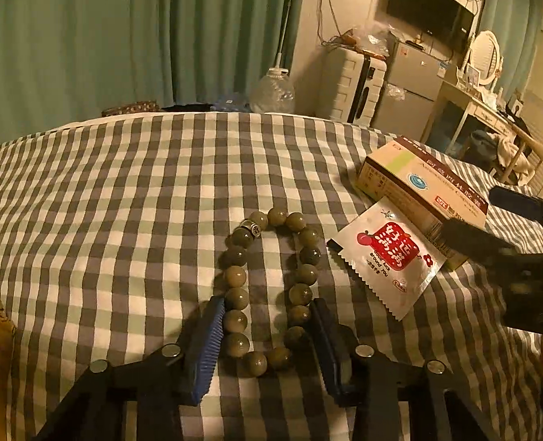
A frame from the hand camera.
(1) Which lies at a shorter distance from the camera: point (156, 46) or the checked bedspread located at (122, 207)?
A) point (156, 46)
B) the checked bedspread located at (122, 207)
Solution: B
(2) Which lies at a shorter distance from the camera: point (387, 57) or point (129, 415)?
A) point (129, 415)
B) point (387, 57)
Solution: A
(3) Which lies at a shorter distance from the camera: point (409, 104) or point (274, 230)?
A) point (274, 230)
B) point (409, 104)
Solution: A
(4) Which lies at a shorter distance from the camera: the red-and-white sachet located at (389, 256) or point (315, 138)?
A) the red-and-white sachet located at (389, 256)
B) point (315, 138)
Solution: A
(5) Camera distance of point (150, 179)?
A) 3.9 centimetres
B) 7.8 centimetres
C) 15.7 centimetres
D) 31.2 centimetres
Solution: C
